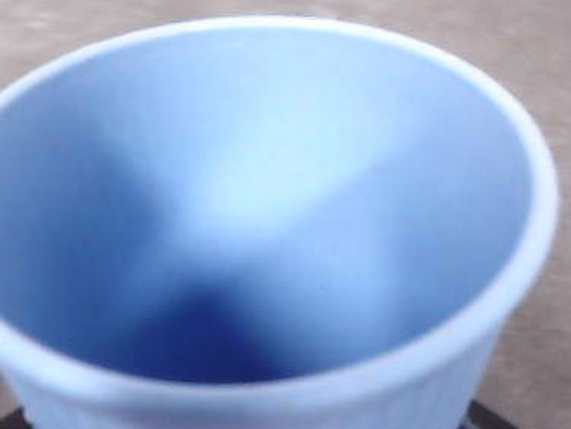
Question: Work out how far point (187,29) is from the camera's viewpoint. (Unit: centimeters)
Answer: Roughly 11.1 cm from the viewpoint.

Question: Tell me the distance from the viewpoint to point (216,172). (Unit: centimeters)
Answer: Its depth is about 12.6 cm.

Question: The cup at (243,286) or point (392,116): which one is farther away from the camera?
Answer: I think the cup at (243,286).

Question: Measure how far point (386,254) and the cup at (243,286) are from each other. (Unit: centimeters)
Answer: Estimated: 3.2 cm.

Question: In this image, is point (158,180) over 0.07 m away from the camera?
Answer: yes

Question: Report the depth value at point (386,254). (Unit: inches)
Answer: About 4.8 in.

